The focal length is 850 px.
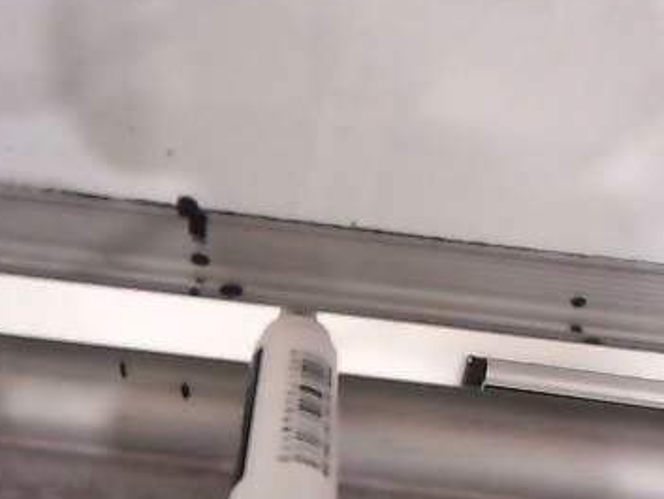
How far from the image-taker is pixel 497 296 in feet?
0.44

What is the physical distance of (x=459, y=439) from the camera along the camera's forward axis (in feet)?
0.47

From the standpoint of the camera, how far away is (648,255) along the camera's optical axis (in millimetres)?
128

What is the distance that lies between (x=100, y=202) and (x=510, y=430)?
77 millimetres

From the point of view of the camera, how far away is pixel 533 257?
0.13 m

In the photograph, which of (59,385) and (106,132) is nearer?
(106,132)

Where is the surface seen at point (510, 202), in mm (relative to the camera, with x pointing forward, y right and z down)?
(125, 26, -7)

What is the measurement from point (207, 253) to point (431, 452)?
50mm

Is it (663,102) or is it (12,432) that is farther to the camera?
(12,432)

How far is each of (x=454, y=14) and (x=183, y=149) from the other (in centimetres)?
4.4

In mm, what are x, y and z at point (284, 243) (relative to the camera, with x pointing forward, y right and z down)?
(134, -7, -1)

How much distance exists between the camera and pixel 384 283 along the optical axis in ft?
0.44

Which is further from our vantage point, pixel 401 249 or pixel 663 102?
pixel 401 249

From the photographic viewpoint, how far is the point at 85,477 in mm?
138

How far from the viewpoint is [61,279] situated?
13.9 centimetres

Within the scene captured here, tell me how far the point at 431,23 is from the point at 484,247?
0.124ft

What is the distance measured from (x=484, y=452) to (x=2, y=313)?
8.4 centimetres

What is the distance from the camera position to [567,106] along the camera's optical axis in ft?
0.37

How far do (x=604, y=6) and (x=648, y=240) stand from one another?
0.126 feet

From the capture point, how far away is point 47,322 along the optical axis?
14.5cm

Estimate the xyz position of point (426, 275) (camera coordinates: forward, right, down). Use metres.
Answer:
(0.133, 0.015, 0.004)
